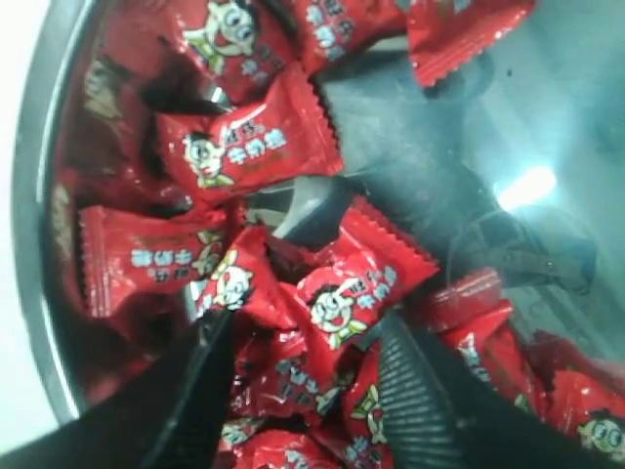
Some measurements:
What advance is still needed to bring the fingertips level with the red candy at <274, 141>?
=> 0.4 in.
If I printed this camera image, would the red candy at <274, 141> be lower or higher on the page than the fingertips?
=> Higher.
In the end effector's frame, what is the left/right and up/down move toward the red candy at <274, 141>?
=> 0.3 in to the left; 1.9 in up.
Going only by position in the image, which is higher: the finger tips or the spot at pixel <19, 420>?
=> The finger tips.
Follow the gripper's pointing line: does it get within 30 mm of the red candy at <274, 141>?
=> Nope.
